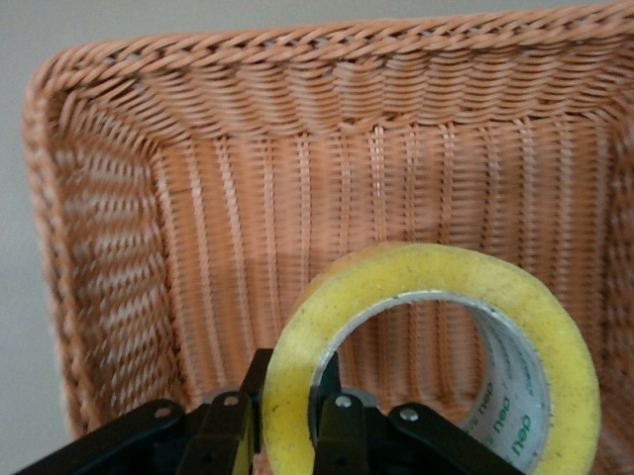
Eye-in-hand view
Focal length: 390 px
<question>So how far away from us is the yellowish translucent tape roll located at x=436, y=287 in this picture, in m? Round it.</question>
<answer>Depth: 0.12 metres.</answer>
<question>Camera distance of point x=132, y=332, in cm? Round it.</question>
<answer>22 centimetres or so.</answer>
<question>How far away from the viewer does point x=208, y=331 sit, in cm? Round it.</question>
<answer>About 25 centimetres.</answer>
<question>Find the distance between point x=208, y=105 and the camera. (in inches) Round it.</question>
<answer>I'd estimate 8 inches.</answer>
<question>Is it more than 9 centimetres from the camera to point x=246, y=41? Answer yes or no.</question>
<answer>yes</answer>
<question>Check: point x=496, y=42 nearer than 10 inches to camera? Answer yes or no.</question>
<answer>yes</answer>
